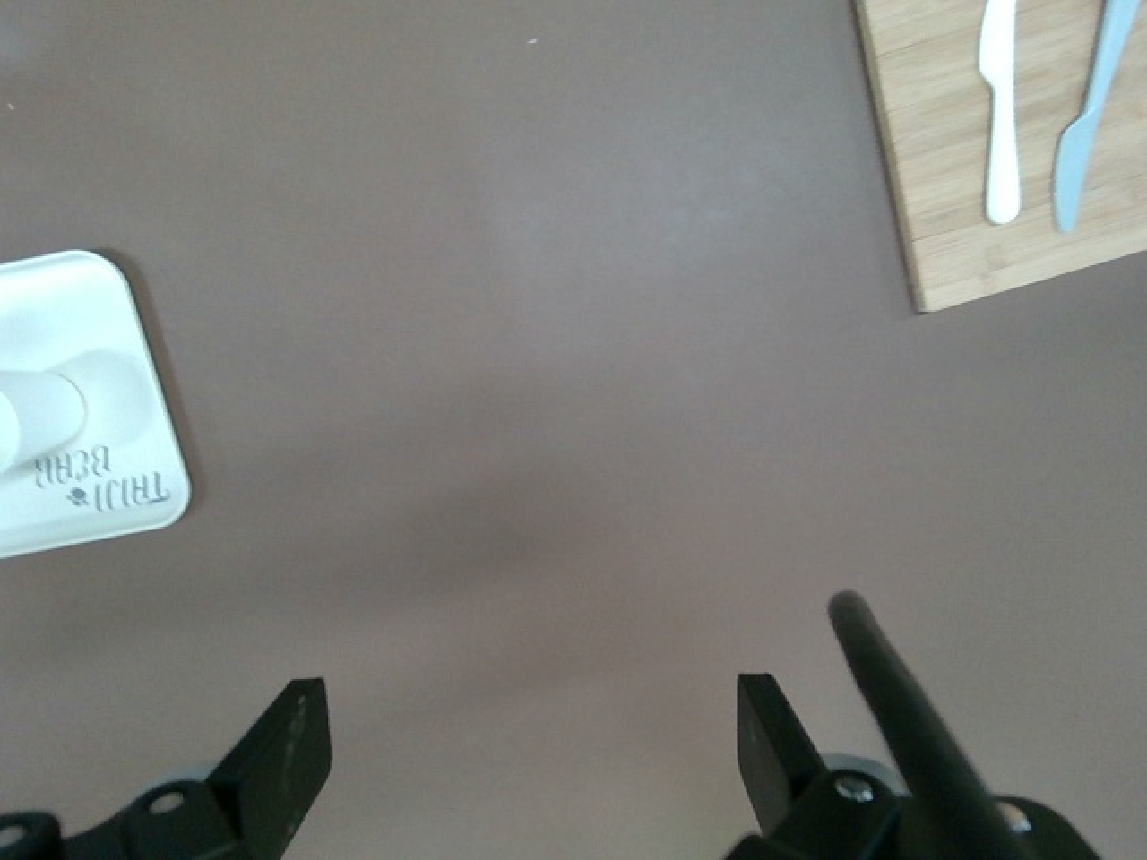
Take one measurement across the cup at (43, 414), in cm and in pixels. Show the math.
Physical size ≈ 6.2 cm
Edge pixels: (43, 373), (43, 454)
Apparent size = 454 − 373 = 81 px
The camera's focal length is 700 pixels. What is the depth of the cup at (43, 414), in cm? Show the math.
Distance = focal length × physical size / apparent size = 700 × 6.2 / 81 = 53.6 cm
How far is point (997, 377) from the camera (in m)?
0.539
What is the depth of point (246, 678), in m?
0.589
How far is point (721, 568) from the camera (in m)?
0.570
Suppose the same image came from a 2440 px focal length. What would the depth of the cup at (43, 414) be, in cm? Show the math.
Distance = focal length × physical size / apparent size = 2440 × 6.2 / 81 = 186.8 cm
